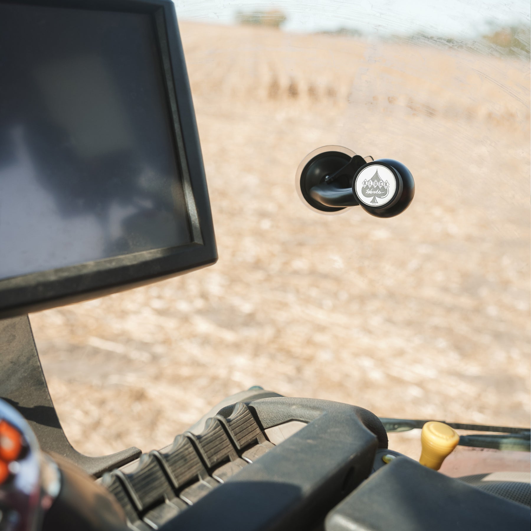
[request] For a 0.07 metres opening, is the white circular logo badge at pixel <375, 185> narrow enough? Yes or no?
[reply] Yes
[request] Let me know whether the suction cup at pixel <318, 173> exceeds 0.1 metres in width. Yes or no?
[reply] No
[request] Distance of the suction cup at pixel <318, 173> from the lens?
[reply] Its depth is about 0.760 metres.
